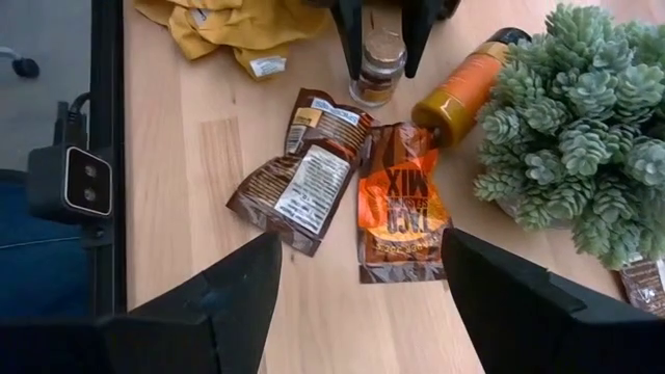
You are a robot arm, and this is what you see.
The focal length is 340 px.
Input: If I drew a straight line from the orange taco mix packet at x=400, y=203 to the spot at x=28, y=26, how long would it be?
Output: Best guess: 1479mm.
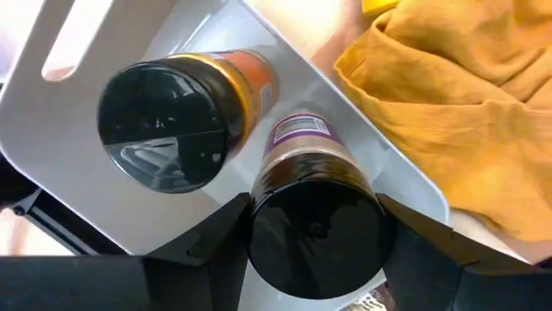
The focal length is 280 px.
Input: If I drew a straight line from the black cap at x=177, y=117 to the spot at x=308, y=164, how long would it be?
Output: Best guess: 45mm.
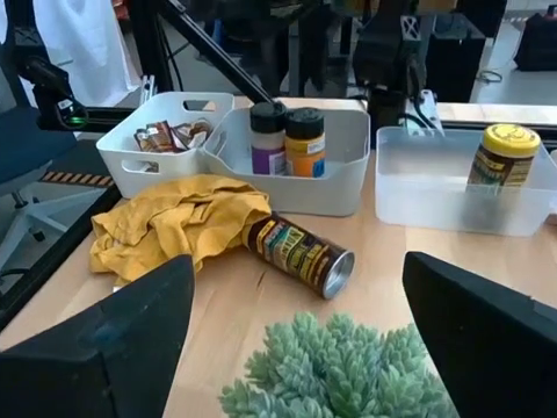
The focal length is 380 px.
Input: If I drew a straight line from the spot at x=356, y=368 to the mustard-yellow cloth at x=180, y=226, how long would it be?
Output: Best guess: 251mm.
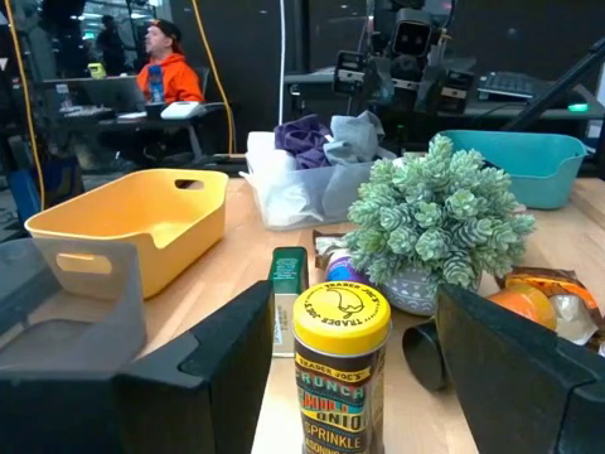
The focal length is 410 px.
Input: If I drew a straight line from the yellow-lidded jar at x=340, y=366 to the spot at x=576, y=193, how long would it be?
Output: Best guess: 601mm.
